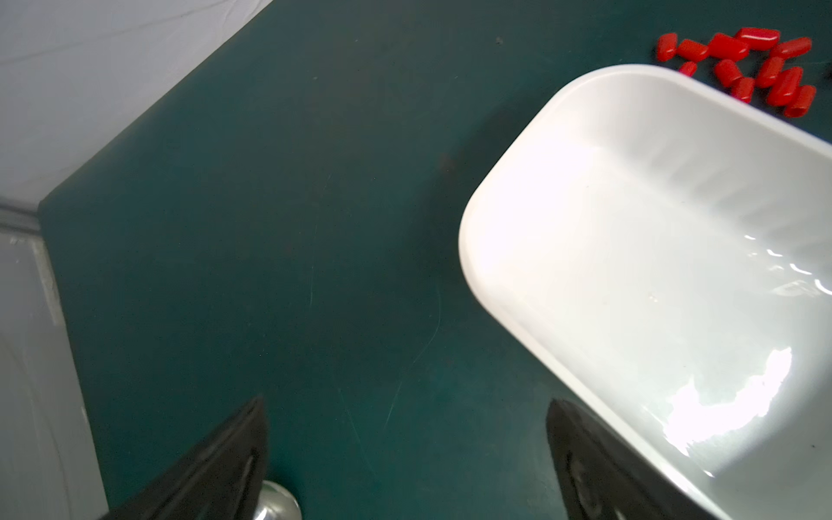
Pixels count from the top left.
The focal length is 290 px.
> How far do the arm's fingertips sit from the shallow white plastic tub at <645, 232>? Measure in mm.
208 mm
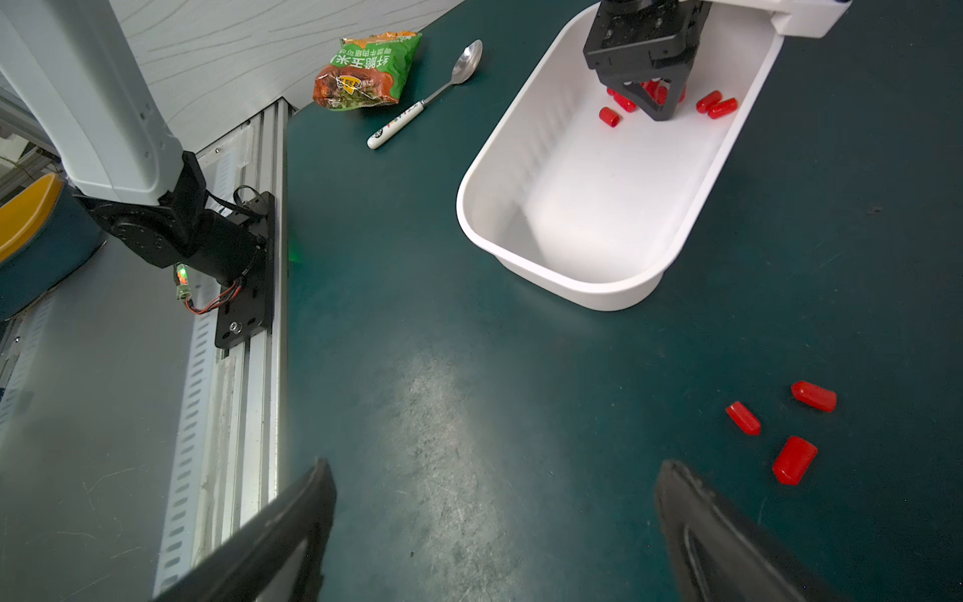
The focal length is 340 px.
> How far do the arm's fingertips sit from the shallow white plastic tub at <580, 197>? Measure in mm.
268 mm
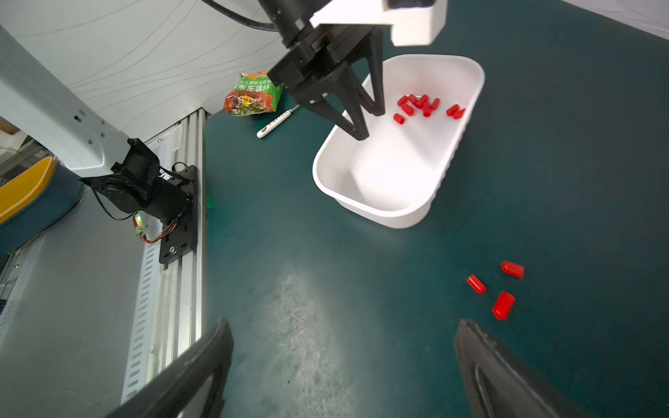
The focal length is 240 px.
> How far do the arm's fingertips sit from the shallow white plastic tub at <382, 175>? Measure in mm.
293 mm
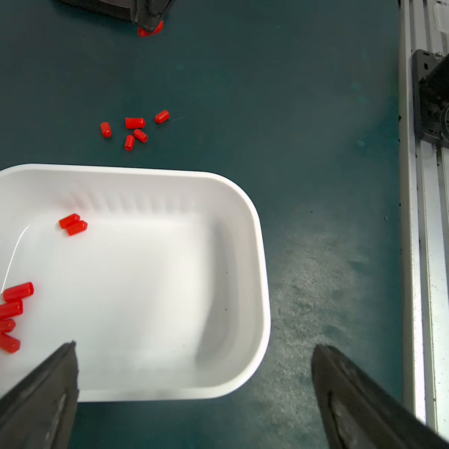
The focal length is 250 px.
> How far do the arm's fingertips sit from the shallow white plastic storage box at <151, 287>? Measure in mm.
158 mm
